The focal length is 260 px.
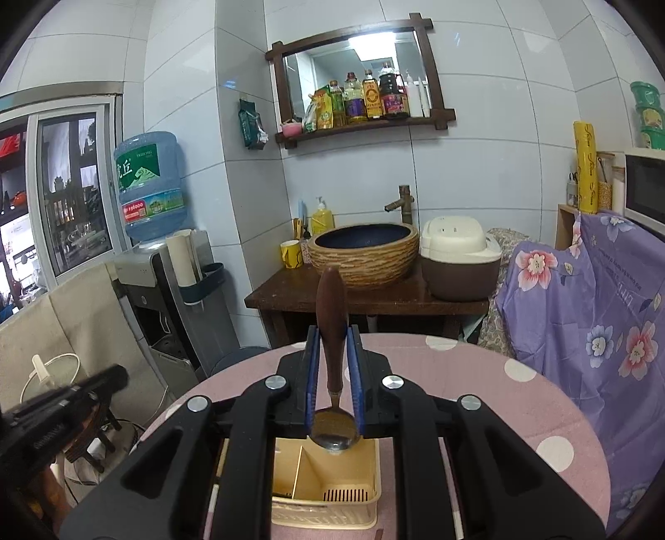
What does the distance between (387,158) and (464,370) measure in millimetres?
869

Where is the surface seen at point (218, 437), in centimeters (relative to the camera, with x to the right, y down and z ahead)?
(-3.5, 5.2, 6.1)

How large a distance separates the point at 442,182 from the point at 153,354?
4.774 ft

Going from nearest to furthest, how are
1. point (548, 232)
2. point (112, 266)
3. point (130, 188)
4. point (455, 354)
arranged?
point (455, 354) → point (130, 188) → point (112, 266) → point (548, 232)

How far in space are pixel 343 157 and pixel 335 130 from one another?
14.3 cm

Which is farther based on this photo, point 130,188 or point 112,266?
point 112,266

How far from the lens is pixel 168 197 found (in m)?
0.73

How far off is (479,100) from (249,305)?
4.025 ft

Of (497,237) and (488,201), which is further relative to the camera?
(488,201)

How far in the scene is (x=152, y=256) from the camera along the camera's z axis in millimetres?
655

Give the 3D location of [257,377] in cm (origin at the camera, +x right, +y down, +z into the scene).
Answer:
(-15.5, 22.8, 48.2)

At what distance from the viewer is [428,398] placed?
6.6cm

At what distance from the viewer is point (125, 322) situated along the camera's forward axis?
31.38 inches

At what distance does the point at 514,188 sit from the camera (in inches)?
33.43

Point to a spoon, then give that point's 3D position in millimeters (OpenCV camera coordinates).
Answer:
(331, 332), at (0, 30, 117)

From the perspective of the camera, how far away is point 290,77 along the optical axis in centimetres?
95.2

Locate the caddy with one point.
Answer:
(324, 490)

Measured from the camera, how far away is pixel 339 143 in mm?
1018

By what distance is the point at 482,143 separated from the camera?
2.725ft
